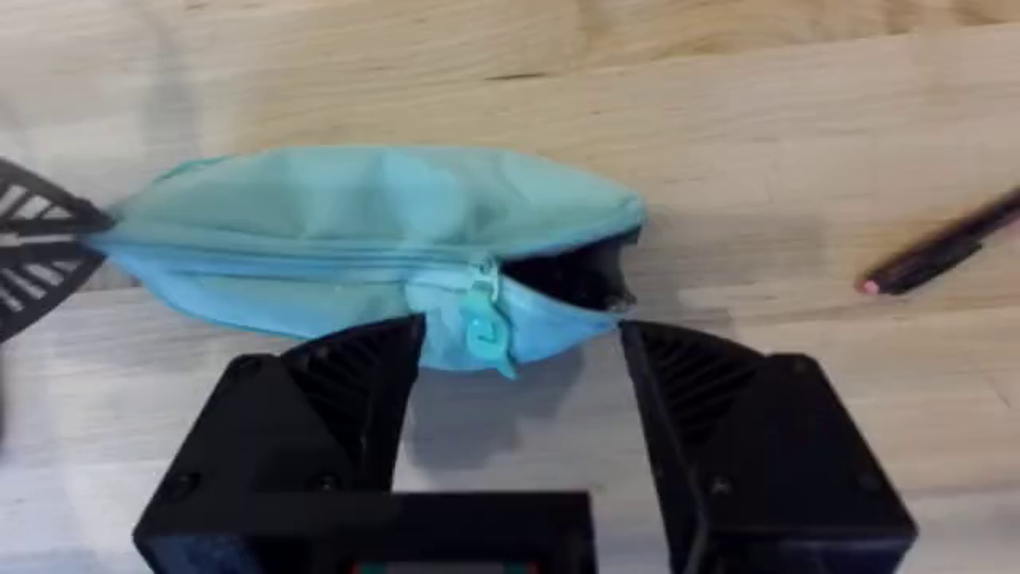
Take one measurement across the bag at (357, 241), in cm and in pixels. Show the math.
True size ≈ 19.2 cm
Edges: (119, 204), (621, 283)
Size in pixels = sqrt((621 - 119)^2 + (283 - 204)^2) = 508 px
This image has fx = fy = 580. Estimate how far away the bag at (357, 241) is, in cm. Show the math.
Depth = focal length * true size / size in pixels = 580 * 19.2 / 508 = 21.9 cm
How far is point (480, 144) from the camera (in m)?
0.298
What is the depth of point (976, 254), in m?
0.284
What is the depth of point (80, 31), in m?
0.313
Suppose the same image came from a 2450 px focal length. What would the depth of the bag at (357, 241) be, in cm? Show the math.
Depth = focal length * true size / size in pixels = 2450 * 19.2 / 508 = 92.6 cm
